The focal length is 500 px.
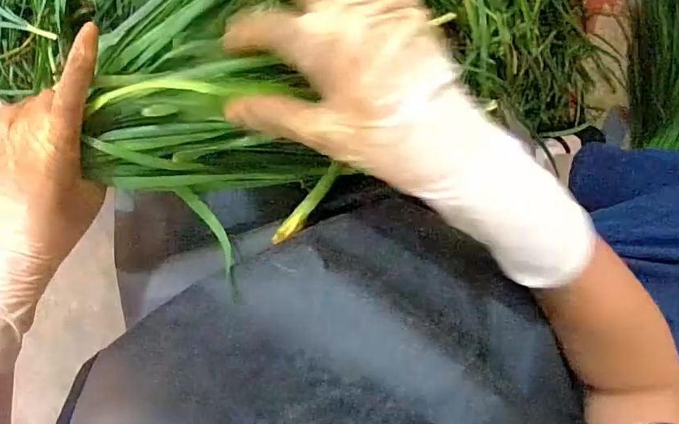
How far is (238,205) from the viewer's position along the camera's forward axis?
35.5 centimetres

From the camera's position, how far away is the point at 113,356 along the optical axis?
239 mm

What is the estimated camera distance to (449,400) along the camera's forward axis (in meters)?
0.228

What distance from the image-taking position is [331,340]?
0.262 metres

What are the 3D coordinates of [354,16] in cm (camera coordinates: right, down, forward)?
(1.1, -9.2, 22.5)

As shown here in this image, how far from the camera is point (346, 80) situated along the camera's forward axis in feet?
0.730

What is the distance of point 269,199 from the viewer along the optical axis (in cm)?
36.3

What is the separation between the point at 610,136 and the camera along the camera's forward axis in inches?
30.05

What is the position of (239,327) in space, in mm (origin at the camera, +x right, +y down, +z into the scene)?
(-55, 65, 270)

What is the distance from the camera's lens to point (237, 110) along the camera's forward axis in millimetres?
257

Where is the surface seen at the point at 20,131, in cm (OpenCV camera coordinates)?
(-18.9, -5.3, 25.5)

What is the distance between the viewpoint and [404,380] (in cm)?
24.0
